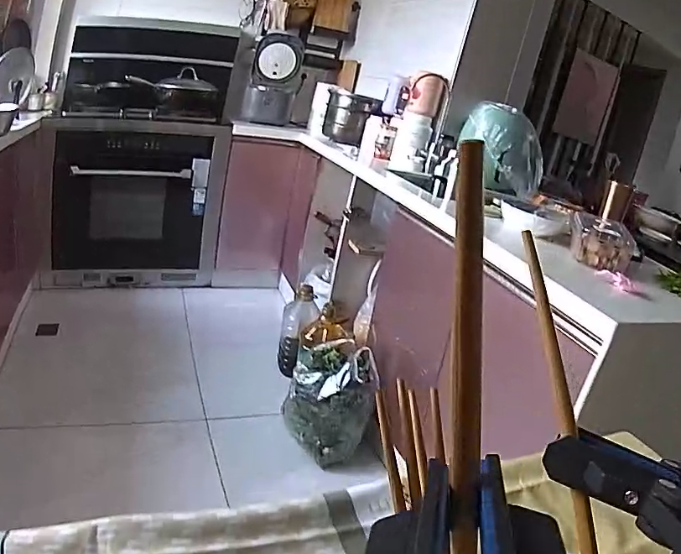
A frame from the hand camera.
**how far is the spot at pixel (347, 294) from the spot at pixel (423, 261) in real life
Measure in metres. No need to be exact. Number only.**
0.6

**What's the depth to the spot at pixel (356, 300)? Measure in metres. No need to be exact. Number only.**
1.9

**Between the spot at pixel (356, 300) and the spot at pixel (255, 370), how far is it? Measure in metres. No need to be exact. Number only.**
0.5

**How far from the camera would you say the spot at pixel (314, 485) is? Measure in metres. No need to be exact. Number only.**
1.4

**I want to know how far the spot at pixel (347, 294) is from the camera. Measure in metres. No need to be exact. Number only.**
1.9

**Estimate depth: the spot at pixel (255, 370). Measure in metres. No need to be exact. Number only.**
1.9

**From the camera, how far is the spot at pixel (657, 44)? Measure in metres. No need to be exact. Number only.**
3.6

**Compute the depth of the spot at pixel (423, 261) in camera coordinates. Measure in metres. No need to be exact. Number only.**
1.3

